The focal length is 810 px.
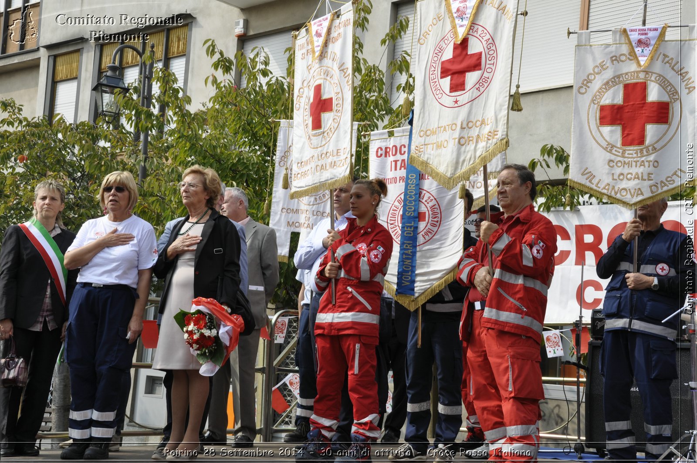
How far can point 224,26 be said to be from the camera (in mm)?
18375

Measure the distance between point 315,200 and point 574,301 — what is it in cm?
339

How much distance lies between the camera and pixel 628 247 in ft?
22.2

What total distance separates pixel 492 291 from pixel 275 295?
246 inches

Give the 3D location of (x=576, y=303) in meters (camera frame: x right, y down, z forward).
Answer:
(2.76, 0.87, 9.79)

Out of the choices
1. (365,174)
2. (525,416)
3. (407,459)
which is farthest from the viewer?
(365,174)

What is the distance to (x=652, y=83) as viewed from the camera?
21.8ft

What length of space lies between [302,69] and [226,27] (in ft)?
36.6

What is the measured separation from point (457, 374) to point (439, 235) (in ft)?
4.82

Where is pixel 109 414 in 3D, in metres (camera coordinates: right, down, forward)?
(-1.88, 1.44, 6.33)

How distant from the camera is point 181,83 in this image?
19094 mm

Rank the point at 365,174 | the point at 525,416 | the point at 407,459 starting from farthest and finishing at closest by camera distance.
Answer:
the point at 365,174 → the point at 407,459 → the point at 525,416

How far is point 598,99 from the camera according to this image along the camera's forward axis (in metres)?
6.80

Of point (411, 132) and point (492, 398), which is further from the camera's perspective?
point (411, 132)

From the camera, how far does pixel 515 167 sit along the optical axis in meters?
6.04

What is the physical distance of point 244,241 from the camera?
7.15m

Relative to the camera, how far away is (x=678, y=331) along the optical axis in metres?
6.96

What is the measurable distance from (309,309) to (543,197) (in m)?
4.82

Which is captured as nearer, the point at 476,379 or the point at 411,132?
the point at 476,379

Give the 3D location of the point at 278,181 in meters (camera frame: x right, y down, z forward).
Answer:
(-0.92, -0.65, 10.56)

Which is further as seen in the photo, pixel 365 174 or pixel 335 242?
pixel 365 174

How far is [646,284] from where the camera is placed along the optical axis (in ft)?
21.2

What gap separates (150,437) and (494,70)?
31.2ft
